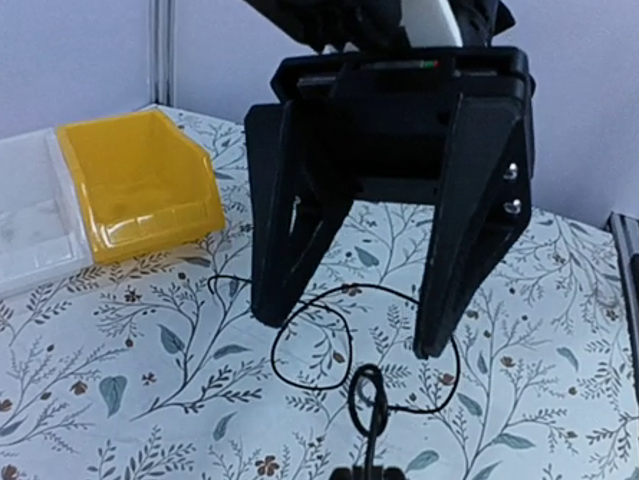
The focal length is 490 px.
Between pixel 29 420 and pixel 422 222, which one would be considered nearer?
pixel 29 420

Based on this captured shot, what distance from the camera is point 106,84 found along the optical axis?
677 millimetres

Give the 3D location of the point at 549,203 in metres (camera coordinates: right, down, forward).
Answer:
(0.314, -0.051, 0.618)

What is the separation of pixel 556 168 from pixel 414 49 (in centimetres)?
50.9

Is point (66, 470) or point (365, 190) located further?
point (66, 470)

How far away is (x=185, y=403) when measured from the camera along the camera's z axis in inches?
11.73

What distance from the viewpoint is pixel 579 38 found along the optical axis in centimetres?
50.2

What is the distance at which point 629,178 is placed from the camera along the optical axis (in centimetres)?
55.8

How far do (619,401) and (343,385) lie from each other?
217mm

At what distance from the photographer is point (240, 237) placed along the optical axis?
459 millimetres

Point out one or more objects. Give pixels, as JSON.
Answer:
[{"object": "single thin cable", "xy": [368, 404]}]

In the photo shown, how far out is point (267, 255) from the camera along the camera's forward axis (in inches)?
6.53

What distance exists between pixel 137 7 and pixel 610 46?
2.219ft

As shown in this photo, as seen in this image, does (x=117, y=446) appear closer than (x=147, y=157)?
Yes

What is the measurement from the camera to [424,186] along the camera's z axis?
19.5cm

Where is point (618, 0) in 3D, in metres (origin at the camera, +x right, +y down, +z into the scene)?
(0.349, -0.288, 0.458)

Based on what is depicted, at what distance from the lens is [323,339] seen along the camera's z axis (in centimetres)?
35.9

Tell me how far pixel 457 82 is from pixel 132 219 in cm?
30.7
